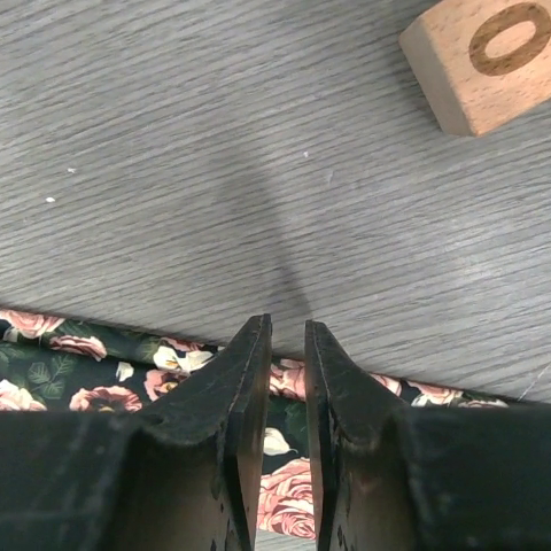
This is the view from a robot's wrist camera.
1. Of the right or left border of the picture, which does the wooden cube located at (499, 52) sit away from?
left
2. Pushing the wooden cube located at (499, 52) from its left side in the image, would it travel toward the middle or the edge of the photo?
the edge
